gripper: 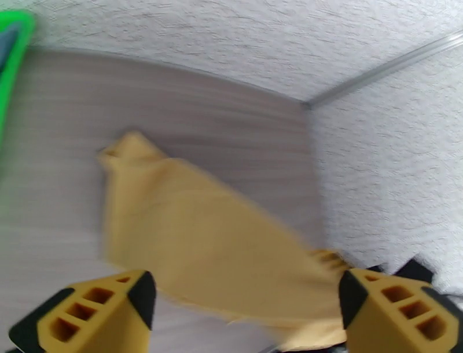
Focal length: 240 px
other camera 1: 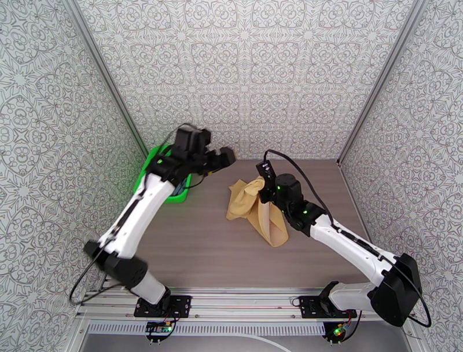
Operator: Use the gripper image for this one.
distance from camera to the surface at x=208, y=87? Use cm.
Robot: 58.3 cm
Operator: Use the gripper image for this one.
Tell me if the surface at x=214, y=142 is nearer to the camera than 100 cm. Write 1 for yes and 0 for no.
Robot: 1
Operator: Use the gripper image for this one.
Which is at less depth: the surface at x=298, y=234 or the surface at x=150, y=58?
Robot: the surface at x=150, y=58
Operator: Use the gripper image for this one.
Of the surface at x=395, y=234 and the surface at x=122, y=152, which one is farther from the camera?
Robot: the surface at x=395, y=234
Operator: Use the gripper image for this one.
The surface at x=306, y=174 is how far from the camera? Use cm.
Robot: 75.6 cm
